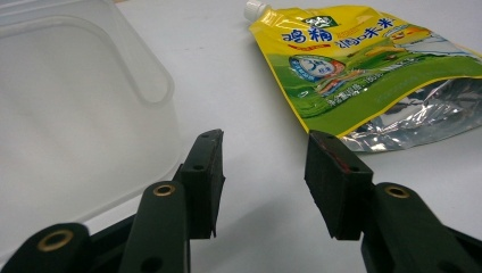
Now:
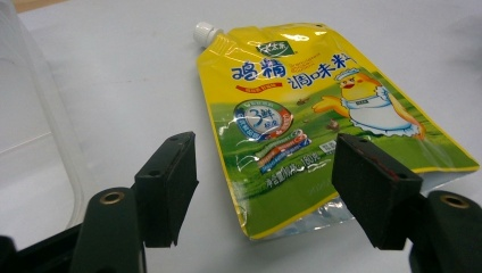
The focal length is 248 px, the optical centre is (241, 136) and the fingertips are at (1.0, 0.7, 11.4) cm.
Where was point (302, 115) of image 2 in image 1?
[355, 60]
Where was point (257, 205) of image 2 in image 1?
[322, 121]
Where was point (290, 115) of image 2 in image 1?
[342, 64]
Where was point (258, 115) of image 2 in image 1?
[312, 63]
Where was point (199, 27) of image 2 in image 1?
[250, 3]
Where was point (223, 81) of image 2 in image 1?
[275, 41]
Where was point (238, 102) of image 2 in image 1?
[291, 55]
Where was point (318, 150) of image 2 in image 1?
[380, 71]
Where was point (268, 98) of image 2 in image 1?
[319, 54]
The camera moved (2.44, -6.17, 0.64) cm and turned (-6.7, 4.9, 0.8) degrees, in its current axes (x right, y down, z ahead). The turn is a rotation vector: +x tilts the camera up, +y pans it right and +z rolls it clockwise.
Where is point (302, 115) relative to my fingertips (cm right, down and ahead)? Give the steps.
Match in image 1: (355, 60)
Lens distortion: small
Without the rotation = (355, 60) rotated by (6.7, -4.9, -0.8) degrees = (333, 29)
Shift in y = 29 - 115 = -86 px
Pixels from centre = 29 - 136 = -107 px
Depth = (focal length * move down - pixels from centre * move ahead) / shift = (248 * (-6.17) - (-107) * 0.64) / (-86) = (-1530.16 - (-68.48)) / (-86) = -1461.68 / (-86) = 17.0 cm
Right of the camera = (x - centre x) * depth / focal length = (302 - 241) * 17.0 / 248 = 4.2 cm
Down from the camera = (y - centre y) * depth / focal length = (115 - 136) * 17.0 / 248 = -1.4 cm
From the fingertips = (right, down, depth) - fingertips = (4.2, -1.4, 17.0) - (1.0, 0.7, 11.4) = (3.2, -2.1, 5.6) cm
Is that point where the fingertips would close? no
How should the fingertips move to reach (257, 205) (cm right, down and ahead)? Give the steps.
Match in image 1: (322, 121)
Lens distortion: small
Without the rotation = (322, 121) rotated by (6.7, -4.9, -0.8) degrees = (300, 91)
Shift in y = 91 - 205 = -114 px
Pixels from centre = 91 - 136 = -45 px
Depth = (focal length * move down - pixels from centre * move ahead) / shift = (248 * (-6.17) - (-45) * 0.64) / (-114) = (-1530.16 - (-28.8)) / (-114) = -1501.36 / (-114) = 13.2 cm
Right of the camera = (x - centre x) * depth / focal length = (257 - 241) * 13.2 / 248 = 0.9 cm
Down from the camera = (y - centre y) * depth / focal length = (205 - 136) * 13.2 / 248 = 3.7 cm
From the fingertips = (right, down, depth) - fingertips = (0.9, 3.7, 13.2) - (1.0, 0.7, 11.4) = (-0.1, 3.0, 1.8) cm
Is that point where the fingertips would close? no
